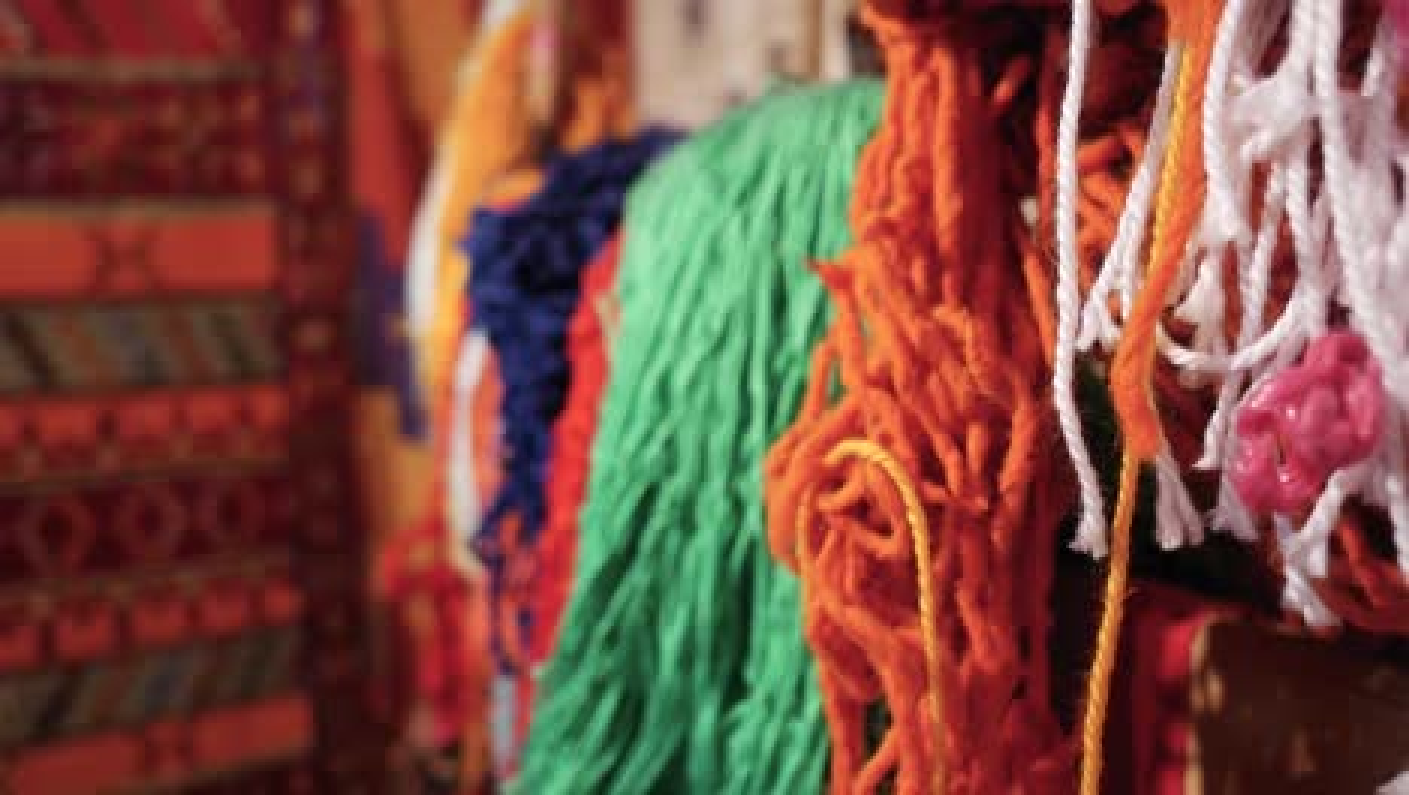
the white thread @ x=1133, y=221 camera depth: 34.4 in
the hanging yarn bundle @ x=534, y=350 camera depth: 49.4 in
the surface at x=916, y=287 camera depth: 38.8 in
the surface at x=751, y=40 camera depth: 60.0 in
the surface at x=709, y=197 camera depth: 45.1 in
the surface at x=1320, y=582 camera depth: 34.0 in
